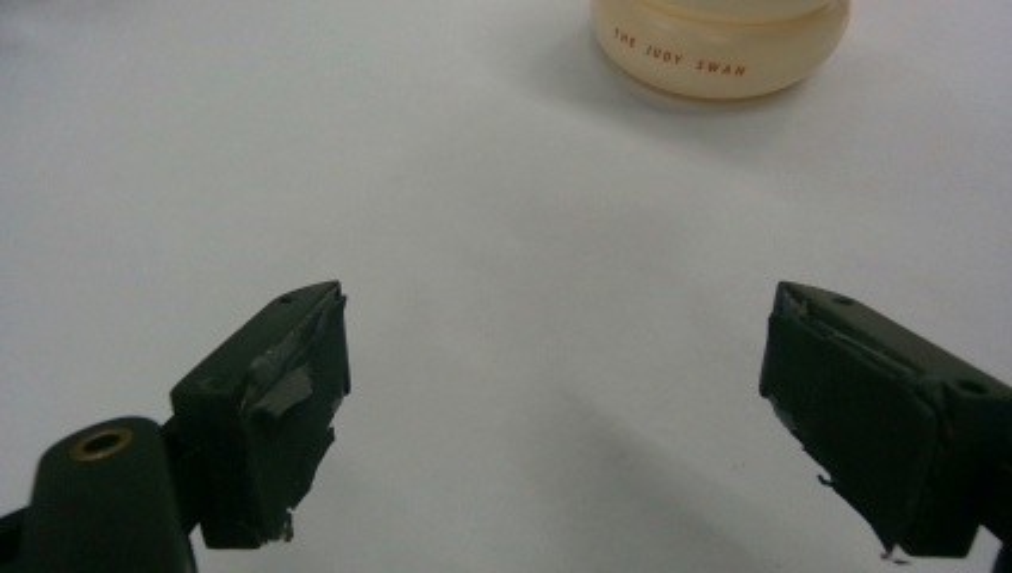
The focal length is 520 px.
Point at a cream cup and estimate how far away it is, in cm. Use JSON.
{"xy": [719, 44], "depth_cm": 18.2}
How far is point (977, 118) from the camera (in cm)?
19.7
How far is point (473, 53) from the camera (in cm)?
23.7
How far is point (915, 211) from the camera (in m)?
0.173
